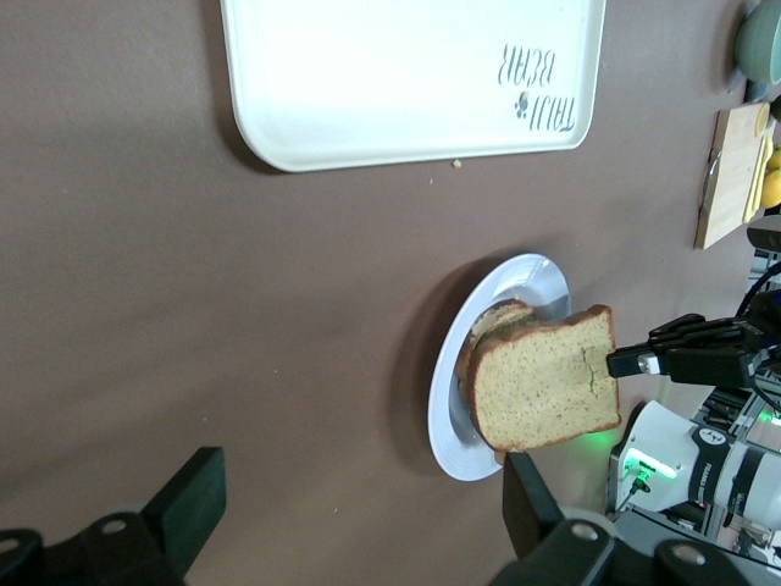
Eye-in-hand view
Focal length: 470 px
Operator: From the wrist camera view, how far is the bread seen at [541, 387] from the fingertips? Roughly is fine. Spell it out.
Robot: Thirty-two centimetres.
Operator: In its own camera frame, must the tool tip rise or drop to point straight at the plate seen at [527, 277]?
Robot: Up.
Operator: The plate seen at [527, 277] is how far from the camera? Roughly is fine. Spell it out.
Robot: Forty-three centimetres.
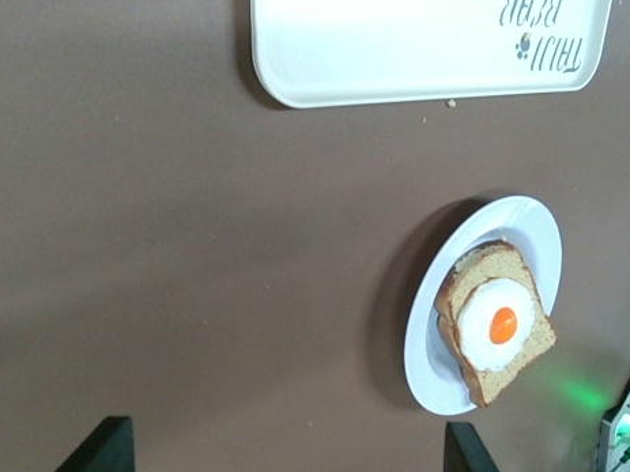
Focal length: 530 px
Operator: From the wrist camera view, how far is the bread seen at [495, 259] from the fingertips? Roughly is fine. Spell it out.
Robot: Thirty-seven centimetres.
Operator: In its own camera frame, must the tool tip rise or drop to point straight at the plate seen at [519, 221]?
Robot: Up.
Operator: The plate seen at [519, 221] is how far from the camera? Roughly is fine. Spell it out.
Robot: Forty-eight centimetres.
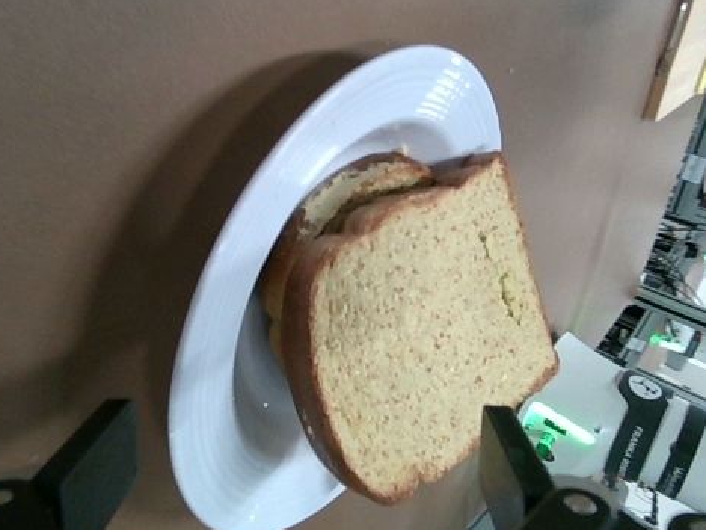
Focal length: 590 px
Operator: From the wrist camera view, how far is the plate seen at [252, 479] from the fingertips? Roughly is fine. Spell it out.
Robot: Eight centimetres.
Operator: In its own camera frame, must the tool tip rise or drop to point straight at the bread seen at [417, 328]?
Robot: Up.
Operator: The bread seen at [417, 328] is how far from the camera? Roughly is fine. Spell it out.
Robot: Twenty-three centimetres.
